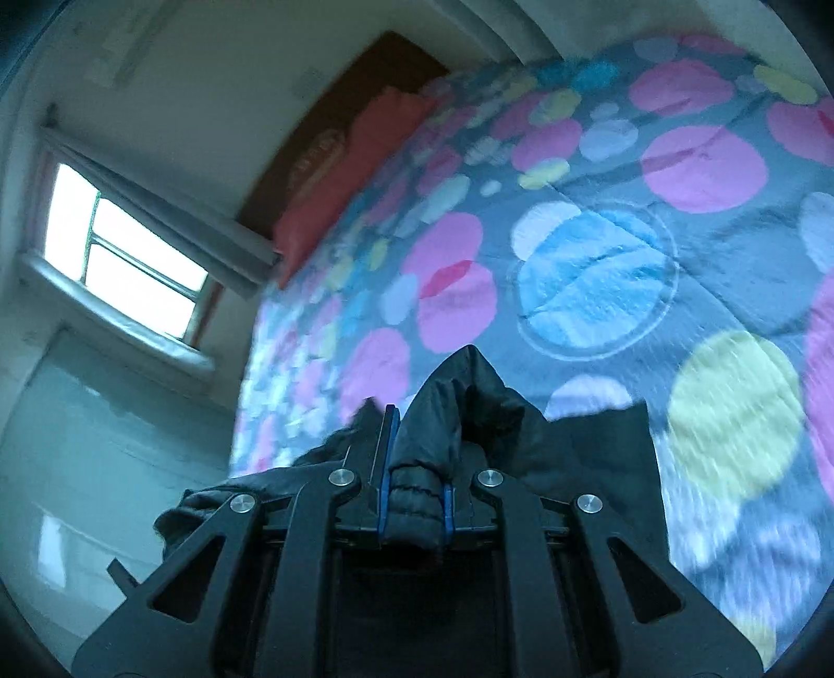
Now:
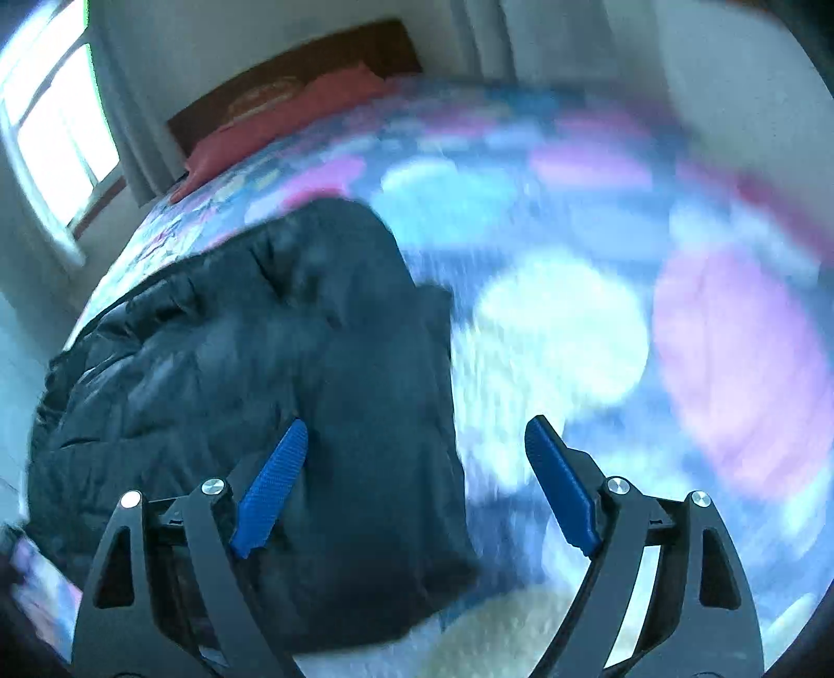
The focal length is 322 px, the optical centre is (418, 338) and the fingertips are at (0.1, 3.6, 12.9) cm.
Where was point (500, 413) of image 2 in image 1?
[697, 504]
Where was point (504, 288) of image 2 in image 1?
[688, 379]
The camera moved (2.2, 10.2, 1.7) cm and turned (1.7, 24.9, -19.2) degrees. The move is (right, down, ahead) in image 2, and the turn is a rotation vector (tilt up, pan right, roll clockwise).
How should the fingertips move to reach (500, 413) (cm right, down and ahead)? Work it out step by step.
Same point in image 1: (697, 504)
Lens distortion: too large to triangulate
Estimated depth ≈ 13.9 cm
Right of the camera ≈ 3.7 cm
Down from the camera ≈ 3.4 cm
From the fingertips = (right, down, depth) - fingertips = (3.7, 3.4, 13.9) - (0.1, 3.6, 12.9) = (3.6, -0.2, 1.0) cm
Is that point where the fingertips would close? maybe
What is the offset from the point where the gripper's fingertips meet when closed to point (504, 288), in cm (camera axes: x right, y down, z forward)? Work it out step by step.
Same point in image 1: (688, 379)
Lens distortion: too large to triangulate
Estimated depth ≈ 18.1 cm
Right of the camera ≈ 5.0 cm
Down from the camera ≈ -2.9 cm
From the fingertips = (right, down, depth) - fingertips = (5.0, -2.9, 18.1) - (0.1, 3.6, 12.9) = (4.9, -6.5, 5.2) cm
Is that point where the fingertips would close? no
